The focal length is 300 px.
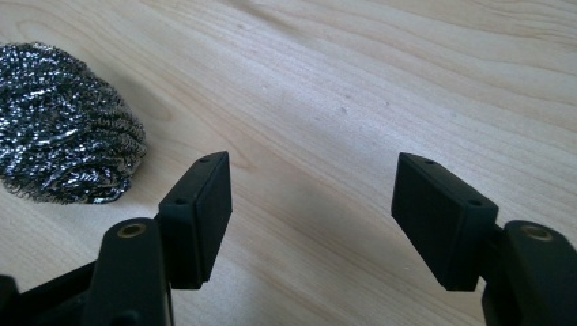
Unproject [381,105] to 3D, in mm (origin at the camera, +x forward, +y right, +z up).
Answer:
(148, 47, 29)

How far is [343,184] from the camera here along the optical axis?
141 millimetres

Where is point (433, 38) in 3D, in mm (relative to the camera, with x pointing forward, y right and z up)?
(153, 76, 65)

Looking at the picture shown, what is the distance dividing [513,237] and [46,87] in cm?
14.5

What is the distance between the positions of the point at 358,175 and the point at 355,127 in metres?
0.024

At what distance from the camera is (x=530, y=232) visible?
0.214 ft

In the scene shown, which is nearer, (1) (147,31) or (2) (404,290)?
(2) (404,290)

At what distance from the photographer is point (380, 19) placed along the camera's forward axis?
0.156 metres

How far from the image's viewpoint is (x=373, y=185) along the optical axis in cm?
14.1

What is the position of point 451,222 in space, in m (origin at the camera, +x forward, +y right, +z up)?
(0.072, 0.040, -0.015)

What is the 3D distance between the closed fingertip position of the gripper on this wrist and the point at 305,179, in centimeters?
3.0

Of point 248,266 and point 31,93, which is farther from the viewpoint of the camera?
point 248,266

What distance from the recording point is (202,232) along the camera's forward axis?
71 mm

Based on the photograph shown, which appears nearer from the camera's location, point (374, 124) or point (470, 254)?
point (470, 254)

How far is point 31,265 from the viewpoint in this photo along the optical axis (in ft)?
0.452

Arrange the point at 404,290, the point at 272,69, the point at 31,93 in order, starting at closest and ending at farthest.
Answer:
the point at 31,93, the point at 404,290, the point at 272,69

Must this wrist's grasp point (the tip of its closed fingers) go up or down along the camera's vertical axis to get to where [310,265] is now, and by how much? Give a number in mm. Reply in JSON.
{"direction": "down", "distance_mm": 40}

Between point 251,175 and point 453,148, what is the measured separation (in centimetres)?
9.9

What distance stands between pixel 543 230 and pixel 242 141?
0.116 meters

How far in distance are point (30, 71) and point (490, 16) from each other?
0.209 m

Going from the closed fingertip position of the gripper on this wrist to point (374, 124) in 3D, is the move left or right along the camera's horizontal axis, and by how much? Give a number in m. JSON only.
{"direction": "right", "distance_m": 0.034}

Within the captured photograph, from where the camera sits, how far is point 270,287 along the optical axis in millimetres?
133

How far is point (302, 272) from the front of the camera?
13.4 cm

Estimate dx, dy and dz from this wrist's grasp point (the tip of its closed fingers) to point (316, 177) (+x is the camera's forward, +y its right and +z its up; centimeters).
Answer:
(3.0, 0.5, 0.0)

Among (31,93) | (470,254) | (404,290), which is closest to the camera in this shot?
(470,254)

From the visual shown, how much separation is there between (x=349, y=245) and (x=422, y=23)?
0.396ft

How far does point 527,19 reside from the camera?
15.4 cm
